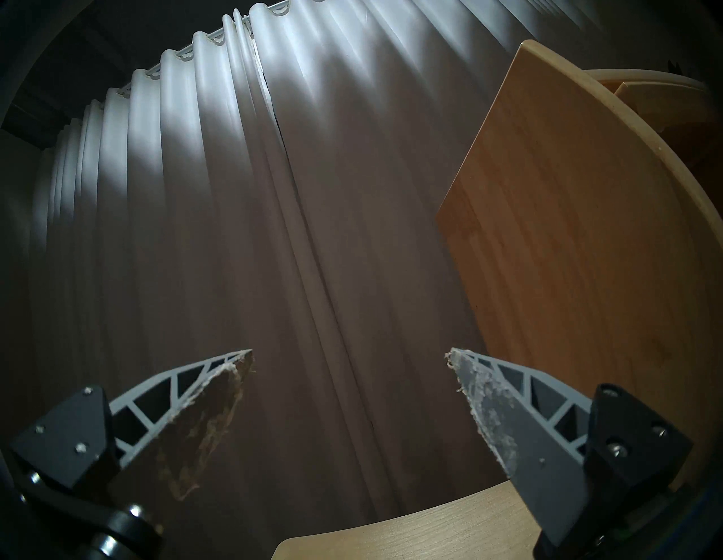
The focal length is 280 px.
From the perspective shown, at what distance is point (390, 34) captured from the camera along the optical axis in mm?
1157

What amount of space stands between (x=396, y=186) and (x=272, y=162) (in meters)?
0.499

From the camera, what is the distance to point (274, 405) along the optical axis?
89.9 cm

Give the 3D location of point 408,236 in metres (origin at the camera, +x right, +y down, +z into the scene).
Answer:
(0.184, -0.149, 0.975)

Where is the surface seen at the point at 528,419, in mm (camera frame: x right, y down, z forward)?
(43, 35, 63)

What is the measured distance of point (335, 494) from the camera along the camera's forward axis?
32.29 inches

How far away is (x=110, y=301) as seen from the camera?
40.49 inches

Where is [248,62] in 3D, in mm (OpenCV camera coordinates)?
(-528, -1047, 1171)

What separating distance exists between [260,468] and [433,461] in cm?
58.0

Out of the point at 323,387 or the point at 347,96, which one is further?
the point at 347,96

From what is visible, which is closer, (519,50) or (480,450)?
(519,50)

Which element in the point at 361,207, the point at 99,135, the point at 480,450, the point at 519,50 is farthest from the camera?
the point at 99,135

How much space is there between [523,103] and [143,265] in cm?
134.8

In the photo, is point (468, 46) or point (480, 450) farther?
point (468, 46)

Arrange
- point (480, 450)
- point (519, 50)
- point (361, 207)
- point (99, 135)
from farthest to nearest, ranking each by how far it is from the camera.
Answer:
1. point (99, 135)
2. point (361, 207)
3. point (480, 450)
4. point (519, 50)

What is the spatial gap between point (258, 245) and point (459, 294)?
741mm

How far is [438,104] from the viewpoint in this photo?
1077 mm

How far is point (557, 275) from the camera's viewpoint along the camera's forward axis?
7.08 inches

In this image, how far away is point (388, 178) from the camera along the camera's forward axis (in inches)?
40.53

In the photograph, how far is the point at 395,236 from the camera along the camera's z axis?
98.3 cm

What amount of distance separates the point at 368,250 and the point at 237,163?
2.164 ft

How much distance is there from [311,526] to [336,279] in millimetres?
857

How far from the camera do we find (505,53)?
106.7 cm
